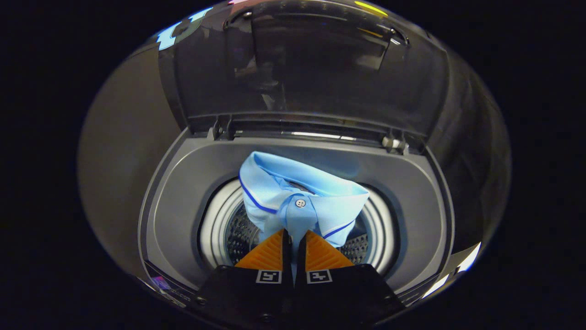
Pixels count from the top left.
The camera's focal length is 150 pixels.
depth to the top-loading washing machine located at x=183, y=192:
0.157 meters
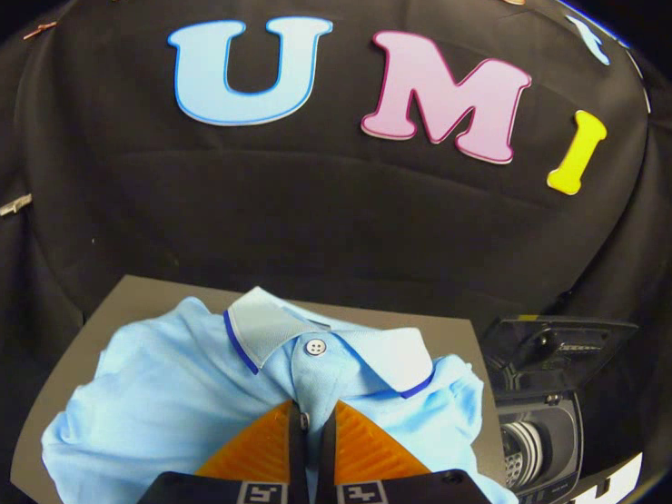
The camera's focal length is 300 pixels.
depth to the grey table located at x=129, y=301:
0.249 meters
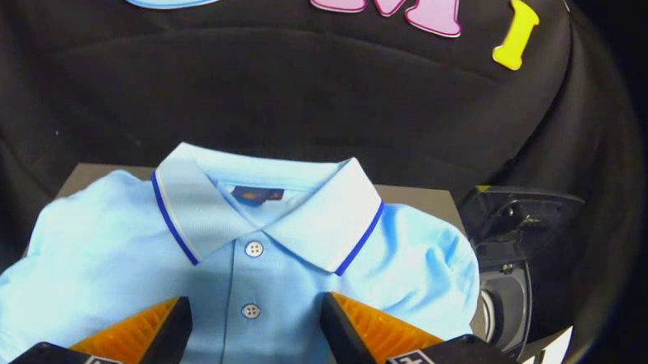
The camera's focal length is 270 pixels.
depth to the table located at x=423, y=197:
0.235 meters
